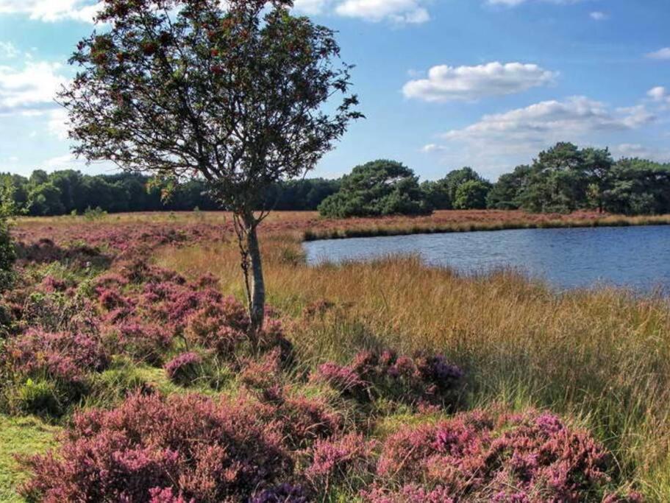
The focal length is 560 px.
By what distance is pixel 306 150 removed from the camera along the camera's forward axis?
6.86 meters

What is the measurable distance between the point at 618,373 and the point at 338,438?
331 cm

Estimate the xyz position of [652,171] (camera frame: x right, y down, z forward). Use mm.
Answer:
(39217, -9799, 68738)

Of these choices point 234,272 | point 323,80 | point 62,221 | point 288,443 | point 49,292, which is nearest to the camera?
point 288,443

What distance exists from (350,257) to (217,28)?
14244mm

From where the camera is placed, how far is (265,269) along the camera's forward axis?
45.8 ft

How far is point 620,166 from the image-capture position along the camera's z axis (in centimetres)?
7071

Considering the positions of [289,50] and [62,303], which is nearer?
[289,50]

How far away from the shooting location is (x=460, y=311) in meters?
8.26

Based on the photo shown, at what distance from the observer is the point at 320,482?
133 inches

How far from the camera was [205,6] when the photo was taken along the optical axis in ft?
20.6

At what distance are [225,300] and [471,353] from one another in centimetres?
389

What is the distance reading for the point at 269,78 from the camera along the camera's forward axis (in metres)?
6.28

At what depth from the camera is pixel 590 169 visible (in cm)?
7174

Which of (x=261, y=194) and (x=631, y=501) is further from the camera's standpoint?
(x=261, y=194)

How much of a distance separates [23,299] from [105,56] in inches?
160

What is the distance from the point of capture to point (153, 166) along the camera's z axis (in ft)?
22.2

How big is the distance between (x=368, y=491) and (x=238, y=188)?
4.13m

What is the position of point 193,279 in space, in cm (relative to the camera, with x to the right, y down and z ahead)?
(-312, 61, 1234)

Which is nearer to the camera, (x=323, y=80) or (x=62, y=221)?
(x=323, y=80)

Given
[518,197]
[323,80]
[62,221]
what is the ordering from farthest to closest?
1. [518,197]
2. [62,221]
3. [323,80]

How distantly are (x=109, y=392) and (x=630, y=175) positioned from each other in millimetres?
74631

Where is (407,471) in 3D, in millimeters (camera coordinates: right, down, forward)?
(447, 1348, 3429)
